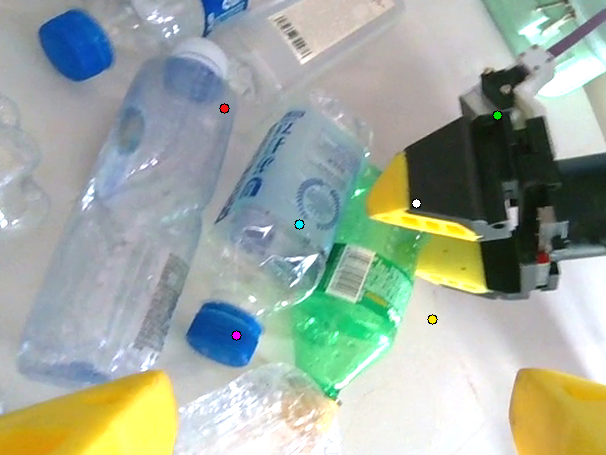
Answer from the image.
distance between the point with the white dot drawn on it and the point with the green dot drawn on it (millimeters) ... 60
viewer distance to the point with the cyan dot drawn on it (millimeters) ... 248
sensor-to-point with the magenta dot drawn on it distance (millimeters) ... 229
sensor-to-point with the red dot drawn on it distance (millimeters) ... 270
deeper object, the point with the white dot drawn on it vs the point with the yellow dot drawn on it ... point with the yellow dot drawn on it
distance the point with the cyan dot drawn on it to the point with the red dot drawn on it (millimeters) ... 79
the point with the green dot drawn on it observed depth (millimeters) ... 237
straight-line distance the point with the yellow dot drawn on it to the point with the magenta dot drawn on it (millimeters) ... 181
